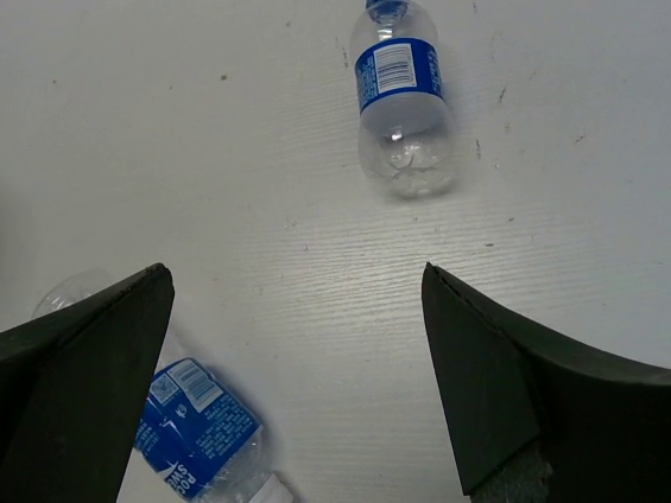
For the bottle at [406, 122] to reach the blue label at [195, 425], which vertical direction in the image does it need to move?
(A) down
(B) up
(A) down
To get to the blue label at [195, 425] in this view, which way must the bottle at [406, 122] slide, left or right?
(A) left
(B) right
(A) left
